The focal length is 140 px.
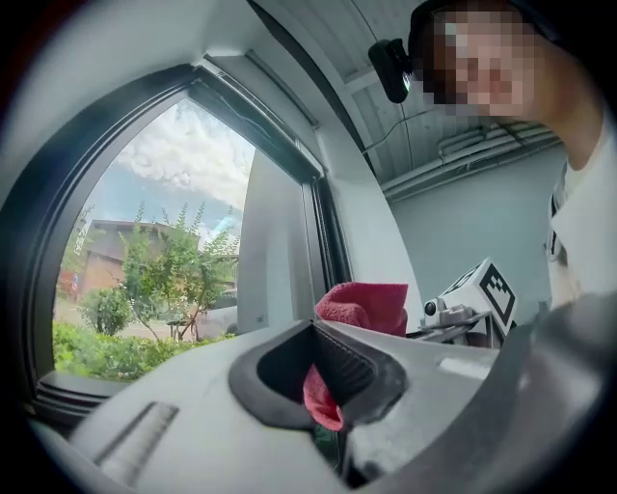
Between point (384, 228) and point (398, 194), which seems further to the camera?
point (398, 194)

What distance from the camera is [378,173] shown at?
167.3 cm

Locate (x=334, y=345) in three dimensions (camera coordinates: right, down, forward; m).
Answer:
(0.015, 0.060, 0.079)

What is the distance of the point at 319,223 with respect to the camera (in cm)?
62.8

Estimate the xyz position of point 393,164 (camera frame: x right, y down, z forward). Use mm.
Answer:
(1199, -1186, 1745)

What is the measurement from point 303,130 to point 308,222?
627 millimetres

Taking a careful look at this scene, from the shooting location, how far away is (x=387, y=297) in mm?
113

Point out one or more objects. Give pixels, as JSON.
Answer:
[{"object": "cloth", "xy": [325, 404]}]

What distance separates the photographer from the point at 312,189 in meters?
0.70

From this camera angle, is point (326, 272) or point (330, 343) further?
point (326, 272)

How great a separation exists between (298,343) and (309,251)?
0.52 meters

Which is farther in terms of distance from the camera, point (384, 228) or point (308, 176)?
point (308, 176)

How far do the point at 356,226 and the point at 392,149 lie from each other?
174.0cm

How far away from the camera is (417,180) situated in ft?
4.99

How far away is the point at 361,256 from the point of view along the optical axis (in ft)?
1.84

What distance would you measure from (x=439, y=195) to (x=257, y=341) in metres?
2.53

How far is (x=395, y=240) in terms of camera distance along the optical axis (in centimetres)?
49.3

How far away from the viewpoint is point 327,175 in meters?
0.76
